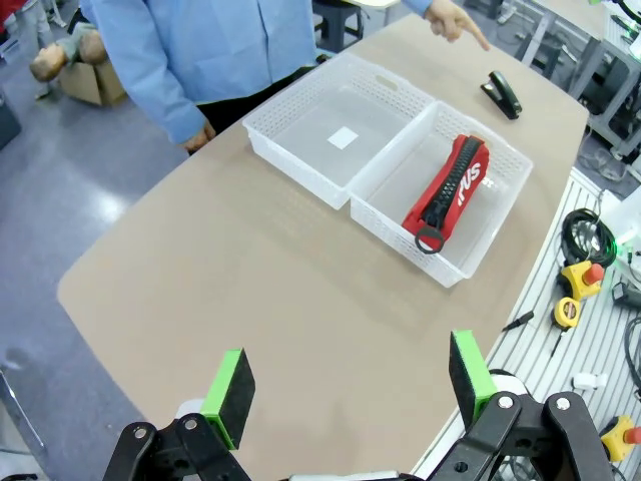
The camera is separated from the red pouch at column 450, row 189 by 0.50 m.
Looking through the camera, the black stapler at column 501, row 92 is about 0.72 m away.
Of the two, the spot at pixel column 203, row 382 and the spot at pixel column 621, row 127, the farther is the spot at pixel column 621, row 127.
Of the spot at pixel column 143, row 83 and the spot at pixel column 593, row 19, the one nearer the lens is the spot at pixel column 143, row 83.
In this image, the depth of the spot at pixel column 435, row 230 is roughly 0.49 m.
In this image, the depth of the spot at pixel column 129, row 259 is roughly 0.53 m.
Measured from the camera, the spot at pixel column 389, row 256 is 0.56 m away.
